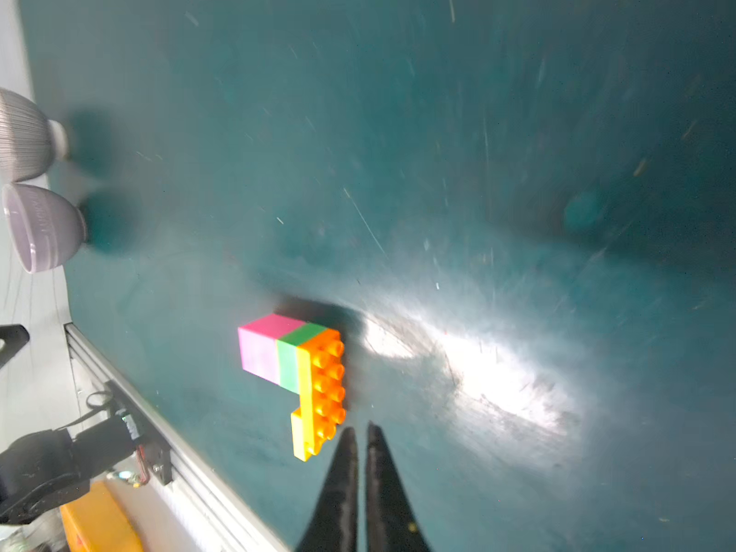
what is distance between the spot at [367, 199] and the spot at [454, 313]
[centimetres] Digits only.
7.8
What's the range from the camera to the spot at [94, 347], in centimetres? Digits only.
51.7
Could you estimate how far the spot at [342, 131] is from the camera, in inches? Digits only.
7.3
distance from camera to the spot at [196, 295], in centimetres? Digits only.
30.0
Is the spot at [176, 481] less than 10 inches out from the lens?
no
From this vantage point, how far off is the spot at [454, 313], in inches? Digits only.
6.7
